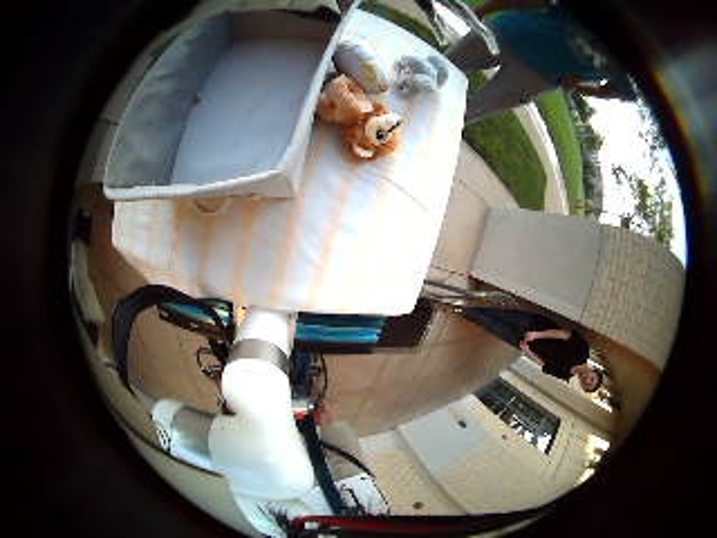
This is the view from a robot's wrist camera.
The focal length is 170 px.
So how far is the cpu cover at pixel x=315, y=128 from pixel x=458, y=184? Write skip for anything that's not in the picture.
skip

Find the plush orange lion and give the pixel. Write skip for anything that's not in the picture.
x=359, y=117

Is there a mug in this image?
No

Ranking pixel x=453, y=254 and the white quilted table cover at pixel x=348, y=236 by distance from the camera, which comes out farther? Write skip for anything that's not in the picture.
Pixel x=453, y=254

